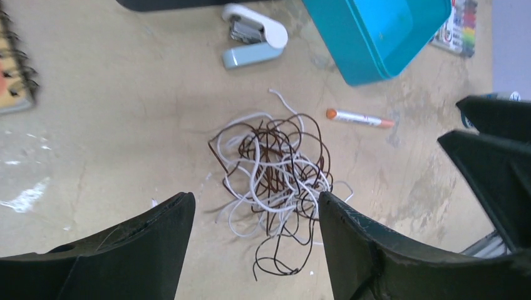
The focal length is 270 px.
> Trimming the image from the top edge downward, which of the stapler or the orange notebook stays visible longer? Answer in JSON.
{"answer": "the orange notebook"}
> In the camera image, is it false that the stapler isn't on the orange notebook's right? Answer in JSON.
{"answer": "yes"}
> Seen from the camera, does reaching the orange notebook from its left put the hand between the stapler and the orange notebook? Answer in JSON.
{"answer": "no"}
